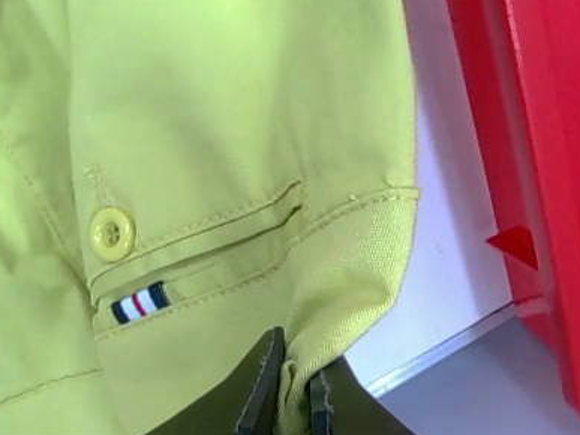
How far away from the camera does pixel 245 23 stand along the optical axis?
0.170 meters

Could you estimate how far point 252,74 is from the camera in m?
0.171

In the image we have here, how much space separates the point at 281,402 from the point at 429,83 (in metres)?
0.190

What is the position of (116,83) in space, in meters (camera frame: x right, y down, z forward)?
(-0.051, -0.039, 0.182)

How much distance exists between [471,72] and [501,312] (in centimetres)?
13.2

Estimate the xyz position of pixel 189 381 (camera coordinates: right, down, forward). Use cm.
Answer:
(-3.3, 5.3, 18.8)

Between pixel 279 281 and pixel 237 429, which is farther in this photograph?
pixel 279 281

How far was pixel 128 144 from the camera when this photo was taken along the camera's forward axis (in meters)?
0.185

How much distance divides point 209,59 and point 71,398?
140mm

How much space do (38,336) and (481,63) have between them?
0.206 meters

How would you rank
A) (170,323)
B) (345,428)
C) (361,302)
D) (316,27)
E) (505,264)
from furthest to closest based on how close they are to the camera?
(505,264), (170,323), (316,27), (361,302), (345,428)

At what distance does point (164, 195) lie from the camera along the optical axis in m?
0.185

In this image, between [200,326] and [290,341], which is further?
[200,326]

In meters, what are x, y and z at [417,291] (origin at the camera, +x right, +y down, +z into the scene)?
(0.064, 0.037, 0.290)

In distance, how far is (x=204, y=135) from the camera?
17.8cm

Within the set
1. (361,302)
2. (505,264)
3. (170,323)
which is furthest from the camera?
(505,264)

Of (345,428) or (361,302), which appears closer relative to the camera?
(345,428)

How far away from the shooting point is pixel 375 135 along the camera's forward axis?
0.141 metres

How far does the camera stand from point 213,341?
0.600 ft

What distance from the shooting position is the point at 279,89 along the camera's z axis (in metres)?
0.168

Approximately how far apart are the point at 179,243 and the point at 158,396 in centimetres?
5.4

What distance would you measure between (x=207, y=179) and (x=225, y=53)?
0.119ft

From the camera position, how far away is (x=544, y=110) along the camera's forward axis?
0.665 feet
